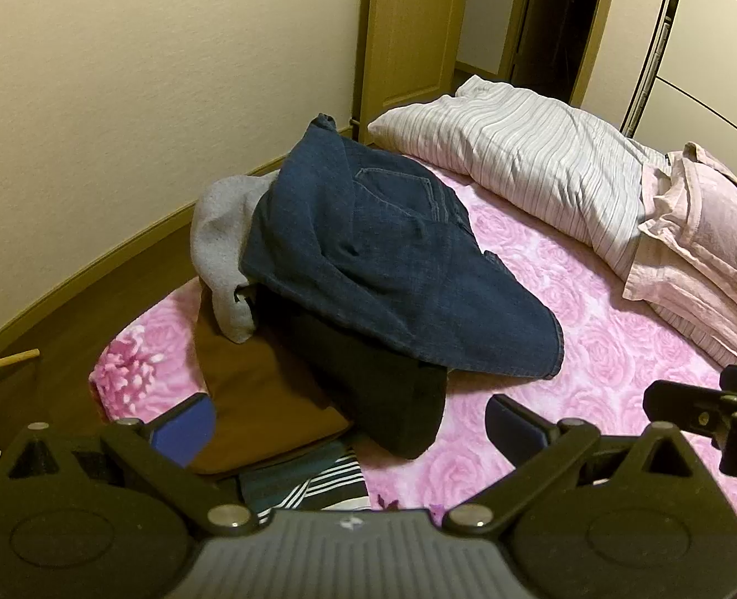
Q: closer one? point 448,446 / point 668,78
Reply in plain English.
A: From the camera's viewpoint, the closer of point 448,446 and point 668,78 is point 448,446.
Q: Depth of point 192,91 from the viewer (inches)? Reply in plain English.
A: As far as I can tell, point 192,91 is 48 inches from the camera.
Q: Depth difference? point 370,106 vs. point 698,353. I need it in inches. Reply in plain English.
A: With point 698,353 set to zero depth, point 370,106 sits at 52 inches.
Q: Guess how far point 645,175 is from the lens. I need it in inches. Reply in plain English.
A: Point 645,175 has a depth from the camera of 32 inches.
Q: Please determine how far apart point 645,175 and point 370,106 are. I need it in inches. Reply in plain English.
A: The distance from point 645,175 to point 370,106 is 59 inches.
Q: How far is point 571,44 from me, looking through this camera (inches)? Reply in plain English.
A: The estimated depth of point 571,44 from the camera is 101 inches.
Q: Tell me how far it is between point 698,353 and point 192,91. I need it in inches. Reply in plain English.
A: In the real scene, point 698,353 and point 192,91 are separated by 65 inches, point to point.
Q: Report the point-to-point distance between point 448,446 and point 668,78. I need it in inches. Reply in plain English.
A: Point 448,446 and point 668,78 sit about 64 inches from each other.
